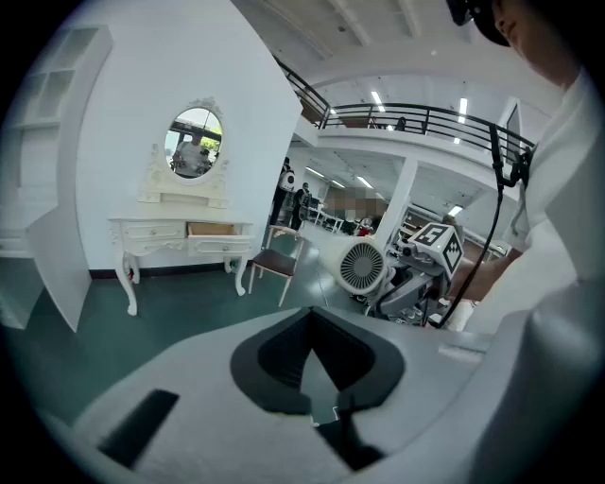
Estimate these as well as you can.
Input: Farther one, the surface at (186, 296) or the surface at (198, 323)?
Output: The surface at (186, 296) is deeper.
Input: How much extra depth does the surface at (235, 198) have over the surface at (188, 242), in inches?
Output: By about 26.0 inches.
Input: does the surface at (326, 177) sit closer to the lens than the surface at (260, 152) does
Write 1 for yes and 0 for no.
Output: 0
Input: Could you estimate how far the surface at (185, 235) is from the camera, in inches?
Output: Maybe 30.6 inches.
